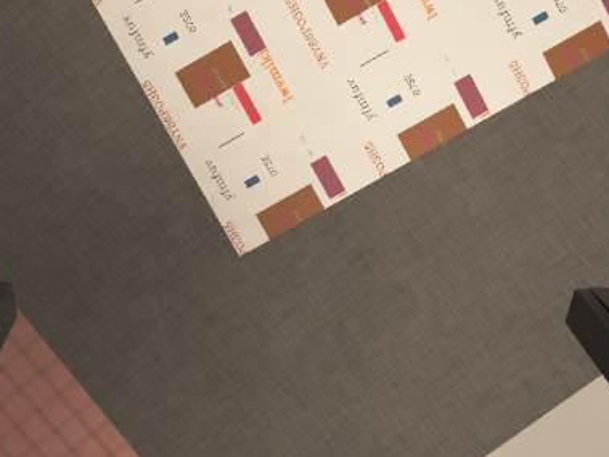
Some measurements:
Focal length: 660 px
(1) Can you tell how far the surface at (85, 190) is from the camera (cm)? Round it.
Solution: 30 centimetres.
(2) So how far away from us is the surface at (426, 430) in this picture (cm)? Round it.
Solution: It's 34 centimetres away.
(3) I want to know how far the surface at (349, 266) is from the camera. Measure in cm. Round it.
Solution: The depth is 32 centimetres.
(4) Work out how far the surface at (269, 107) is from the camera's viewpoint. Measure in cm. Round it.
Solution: That's 31 centimetres.
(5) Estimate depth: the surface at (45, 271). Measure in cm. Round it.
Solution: Looks like 31 centimetres.
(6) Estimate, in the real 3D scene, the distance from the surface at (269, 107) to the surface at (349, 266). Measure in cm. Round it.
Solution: I get 8 centimetres.
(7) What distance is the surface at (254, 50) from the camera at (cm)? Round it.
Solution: It's roughly 30 centimetres from the lens.
